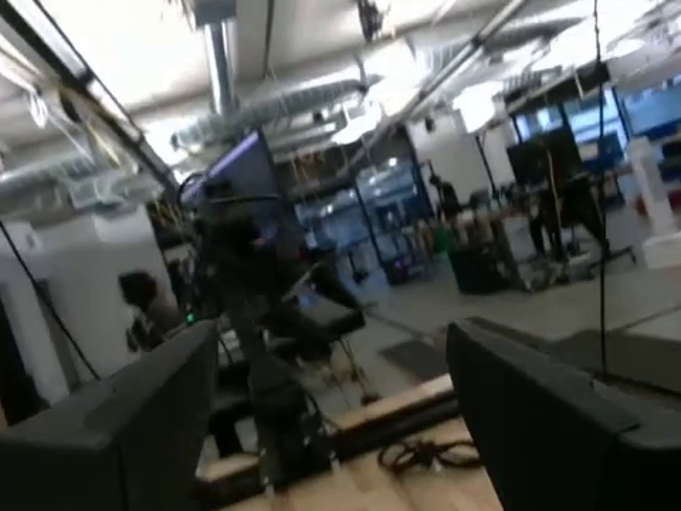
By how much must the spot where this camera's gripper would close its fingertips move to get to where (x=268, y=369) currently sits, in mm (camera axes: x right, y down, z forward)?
(-113, 160, 597)

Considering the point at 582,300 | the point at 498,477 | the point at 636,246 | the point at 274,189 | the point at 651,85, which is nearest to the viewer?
the point at 498,477

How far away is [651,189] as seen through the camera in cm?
423.3

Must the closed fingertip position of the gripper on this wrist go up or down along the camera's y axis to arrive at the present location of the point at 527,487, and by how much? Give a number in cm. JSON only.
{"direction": "down", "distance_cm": 2.0}

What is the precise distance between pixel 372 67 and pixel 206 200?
4618 millimetres

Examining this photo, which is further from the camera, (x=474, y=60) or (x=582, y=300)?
(x=474, y=60)

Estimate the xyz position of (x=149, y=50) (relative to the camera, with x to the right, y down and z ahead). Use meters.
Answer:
(-1.465, -1.575, 3.365)

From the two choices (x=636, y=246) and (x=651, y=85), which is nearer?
(x=636, y=246)

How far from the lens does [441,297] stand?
17.624ft

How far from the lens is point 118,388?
6.6 cm

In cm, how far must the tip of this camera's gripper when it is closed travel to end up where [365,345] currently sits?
449.1

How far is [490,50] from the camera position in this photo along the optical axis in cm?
496.3

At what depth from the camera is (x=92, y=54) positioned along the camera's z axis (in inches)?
124.57

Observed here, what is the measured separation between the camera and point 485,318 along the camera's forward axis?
417.1 centimetres

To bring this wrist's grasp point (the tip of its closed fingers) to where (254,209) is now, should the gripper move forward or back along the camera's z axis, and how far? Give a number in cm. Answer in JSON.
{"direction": "forward", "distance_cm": 44.3}

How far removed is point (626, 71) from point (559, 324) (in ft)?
11.318

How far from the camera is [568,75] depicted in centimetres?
530.9

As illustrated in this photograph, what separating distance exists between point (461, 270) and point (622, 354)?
2575 mm

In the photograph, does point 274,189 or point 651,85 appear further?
point 651,85

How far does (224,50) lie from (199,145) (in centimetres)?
155.2

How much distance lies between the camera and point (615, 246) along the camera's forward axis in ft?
15.511

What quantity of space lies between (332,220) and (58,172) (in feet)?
10.331

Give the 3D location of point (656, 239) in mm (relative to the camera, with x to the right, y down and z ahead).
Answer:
(2678, -138, 4157)

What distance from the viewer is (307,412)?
749 mm

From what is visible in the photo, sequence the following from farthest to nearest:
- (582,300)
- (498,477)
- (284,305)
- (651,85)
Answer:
(651,85) → (582,300) → (284,305) → (498,477)

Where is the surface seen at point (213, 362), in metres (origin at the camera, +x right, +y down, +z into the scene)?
(-0.027, 0.023, 0.095)

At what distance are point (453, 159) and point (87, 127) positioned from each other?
4.022 meters
